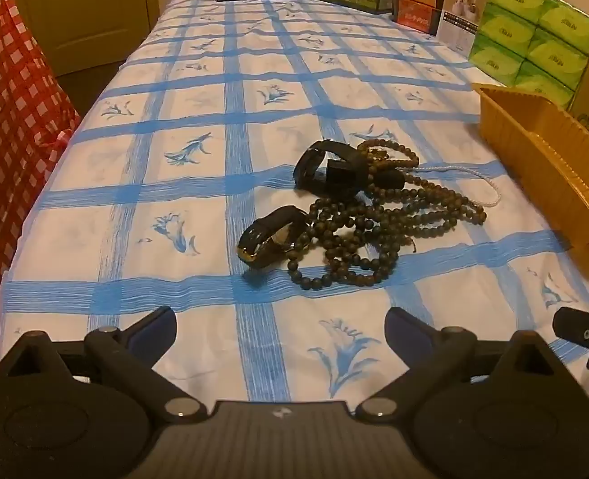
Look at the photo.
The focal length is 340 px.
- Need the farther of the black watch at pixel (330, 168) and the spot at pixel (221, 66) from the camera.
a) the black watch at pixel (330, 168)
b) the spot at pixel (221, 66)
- b)
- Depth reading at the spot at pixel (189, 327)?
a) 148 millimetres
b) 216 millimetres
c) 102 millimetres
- b)
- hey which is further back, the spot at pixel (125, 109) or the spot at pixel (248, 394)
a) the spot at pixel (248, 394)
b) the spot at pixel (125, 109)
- b)
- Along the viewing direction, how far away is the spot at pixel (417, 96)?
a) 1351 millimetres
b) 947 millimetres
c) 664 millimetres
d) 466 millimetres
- d)
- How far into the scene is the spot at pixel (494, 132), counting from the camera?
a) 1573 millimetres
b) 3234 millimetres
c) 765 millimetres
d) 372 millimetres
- d)
